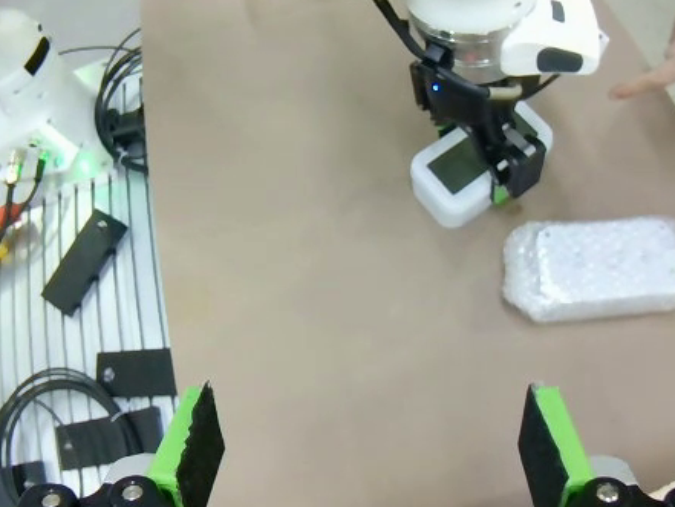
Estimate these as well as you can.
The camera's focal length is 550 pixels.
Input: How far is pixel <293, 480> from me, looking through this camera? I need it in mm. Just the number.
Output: 456
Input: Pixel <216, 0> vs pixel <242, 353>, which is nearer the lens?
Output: pixel <242, 353>
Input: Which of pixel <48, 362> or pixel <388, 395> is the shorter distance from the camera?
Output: pixel <388, 395>
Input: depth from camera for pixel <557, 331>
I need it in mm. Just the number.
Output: 471
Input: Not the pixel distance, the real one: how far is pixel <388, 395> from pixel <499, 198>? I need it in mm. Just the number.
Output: 200
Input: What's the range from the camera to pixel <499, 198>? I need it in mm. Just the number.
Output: 480
